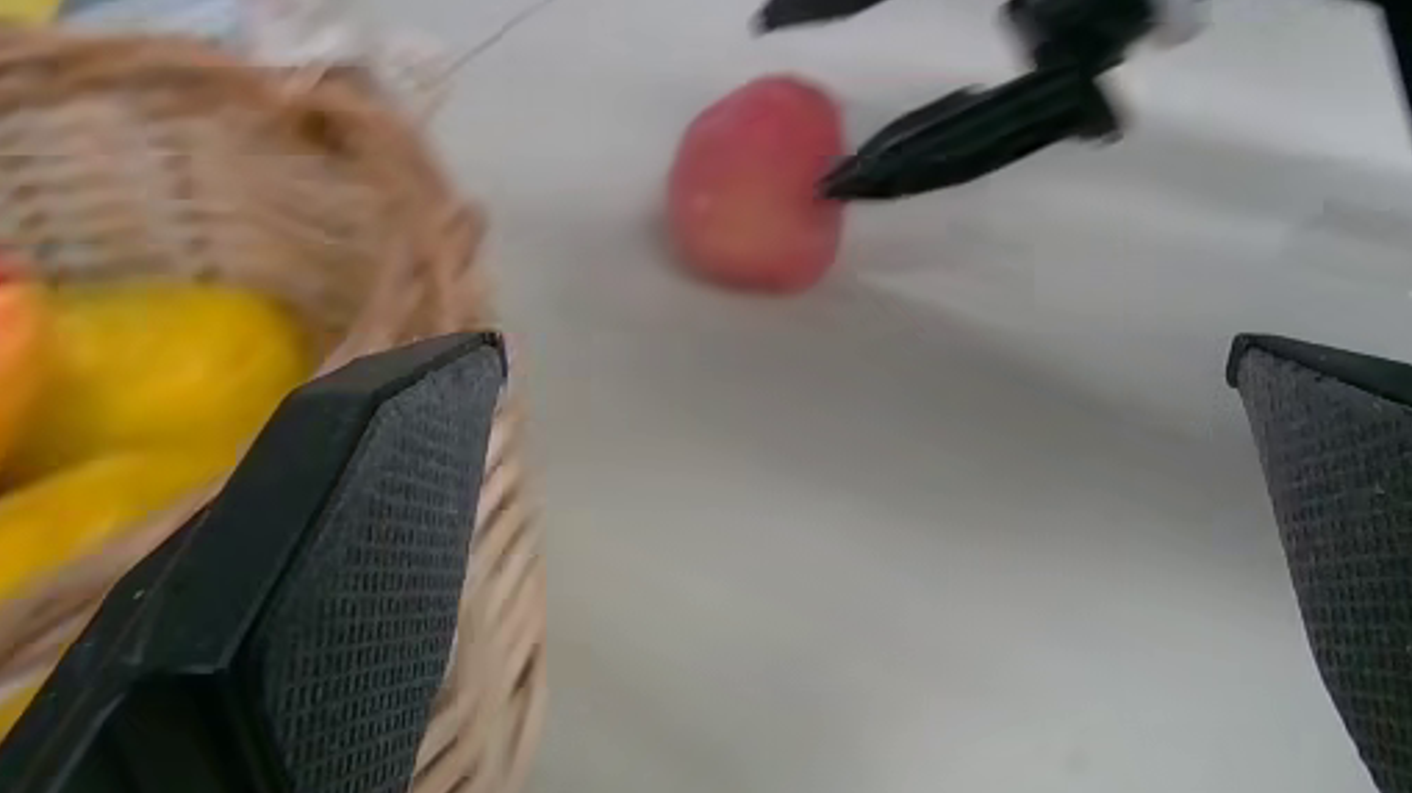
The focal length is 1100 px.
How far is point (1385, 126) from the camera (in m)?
0.474
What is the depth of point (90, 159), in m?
0.224
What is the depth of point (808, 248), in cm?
32.8
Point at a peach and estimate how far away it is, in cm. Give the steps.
Location: (753, 225)
Opposite edges: (751, 289), (759, 78)
Apparent span = √((759 − 751)² + (289 − 78)²) = 211 px
Actual span ≈ 6.4 cm
Distance from the camera = focal length × actual span ÷ apparent span = 1100 × 6.4 ÷ 211 = 33.4 cm
